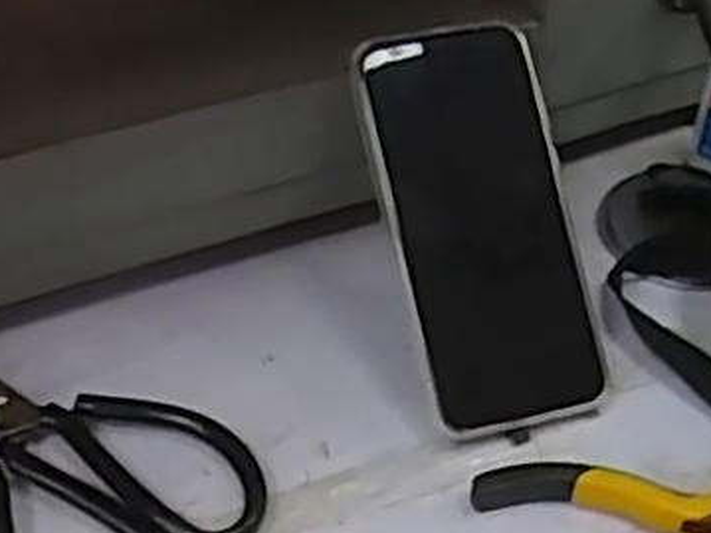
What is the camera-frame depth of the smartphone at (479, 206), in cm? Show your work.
Edge pixels: (431, 30), (527, 427)
True size parallel to the image plane ~ 16.6 cm
Apparent size = sqrt((527 - 431)**2 + (427 - 30)**2) = 408 px
Focal length ~ 1160 px
Depth = focal length * true size / apparent size = 1160 * 16.6 / 408 = 47.2 cm
